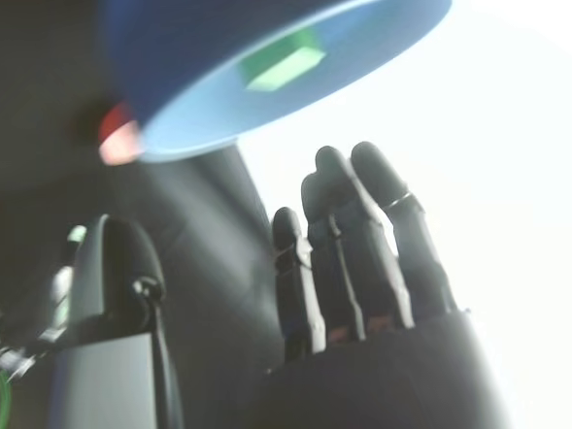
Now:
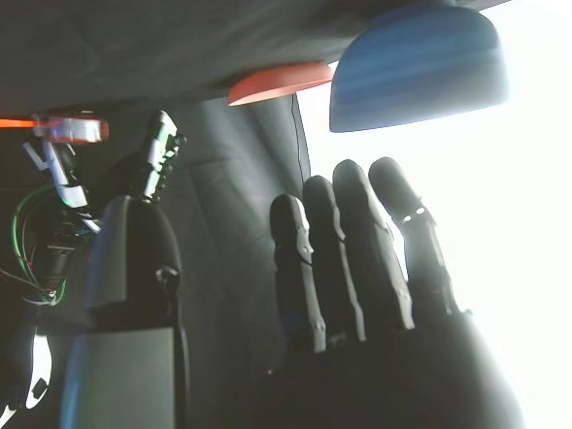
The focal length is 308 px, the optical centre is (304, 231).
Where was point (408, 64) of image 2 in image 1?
out of view
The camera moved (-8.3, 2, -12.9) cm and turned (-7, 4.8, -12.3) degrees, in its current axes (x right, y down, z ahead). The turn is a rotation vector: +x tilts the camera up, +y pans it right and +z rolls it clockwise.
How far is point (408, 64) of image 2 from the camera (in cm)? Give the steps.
Match in image 1: out of view, so can't triangulate
Estimated depth ≈ 18.3 cm
